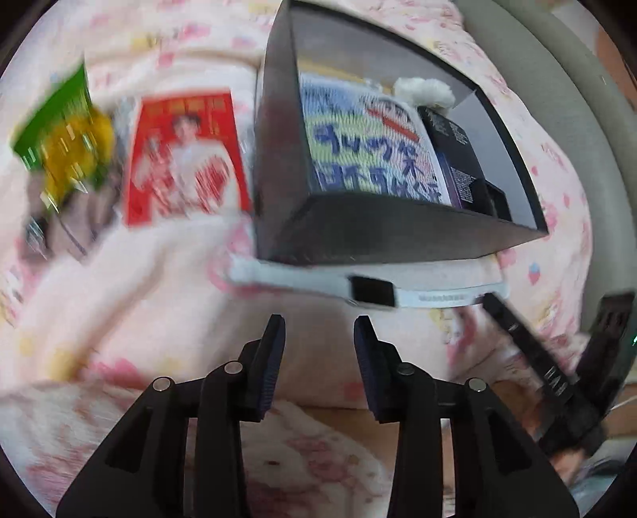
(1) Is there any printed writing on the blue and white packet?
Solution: Yes, there is.
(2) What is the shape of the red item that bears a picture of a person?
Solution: It is rectangular.
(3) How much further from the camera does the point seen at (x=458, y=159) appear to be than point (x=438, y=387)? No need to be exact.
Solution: 169 mm
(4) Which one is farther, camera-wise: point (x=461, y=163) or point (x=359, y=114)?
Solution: Point (x=461, y=163)
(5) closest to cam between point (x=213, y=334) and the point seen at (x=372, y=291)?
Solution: Point (x=213, y=334)
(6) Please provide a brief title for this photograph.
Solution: Assorted Items on a Pink Patterned Blanket
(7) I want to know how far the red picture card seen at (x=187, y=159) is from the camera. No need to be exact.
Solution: 156 mm
